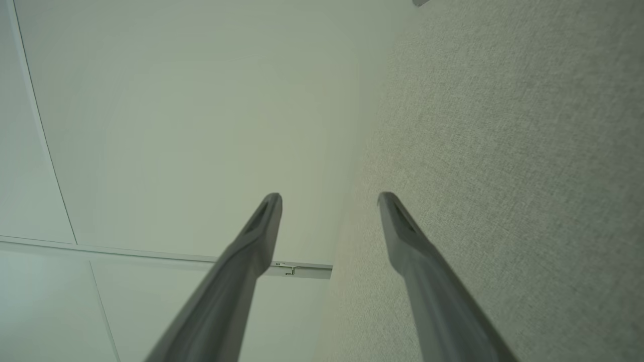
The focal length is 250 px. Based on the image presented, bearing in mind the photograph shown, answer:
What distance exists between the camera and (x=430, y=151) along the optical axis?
22.4 centimetres

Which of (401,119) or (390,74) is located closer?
(401,119)

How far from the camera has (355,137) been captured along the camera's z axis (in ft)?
2.43

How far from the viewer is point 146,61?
0.60 meters

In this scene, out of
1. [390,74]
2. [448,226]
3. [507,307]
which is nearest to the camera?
[507,307]

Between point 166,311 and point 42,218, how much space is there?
1.627 ft

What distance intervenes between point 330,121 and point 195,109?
365 mm

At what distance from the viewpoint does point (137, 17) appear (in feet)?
1.83

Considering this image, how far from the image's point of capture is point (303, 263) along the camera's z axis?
93.2 cm

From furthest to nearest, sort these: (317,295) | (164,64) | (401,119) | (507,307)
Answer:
(317,295) → (164,64) → (401,119) → (507,307)

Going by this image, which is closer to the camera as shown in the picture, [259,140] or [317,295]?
[259,140]

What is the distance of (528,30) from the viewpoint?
0.15 metres

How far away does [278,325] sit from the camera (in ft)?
3.38

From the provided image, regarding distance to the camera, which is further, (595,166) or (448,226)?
(448,226)

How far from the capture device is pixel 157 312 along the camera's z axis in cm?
90.0

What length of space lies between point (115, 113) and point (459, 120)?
0.80 m

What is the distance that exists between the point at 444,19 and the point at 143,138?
2.456 ft

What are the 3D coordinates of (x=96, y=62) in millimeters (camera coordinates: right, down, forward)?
(-553, -289, 585)

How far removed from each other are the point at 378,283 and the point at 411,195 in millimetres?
110

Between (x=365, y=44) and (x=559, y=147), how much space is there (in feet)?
1.99

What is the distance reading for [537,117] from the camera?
13.7 centimetres

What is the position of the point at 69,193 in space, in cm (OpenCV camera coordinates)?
(-74.3, 3.7, 70.3)

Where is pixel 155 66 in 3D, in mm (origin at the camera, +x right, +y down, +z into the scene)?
(-414, -283, 605)
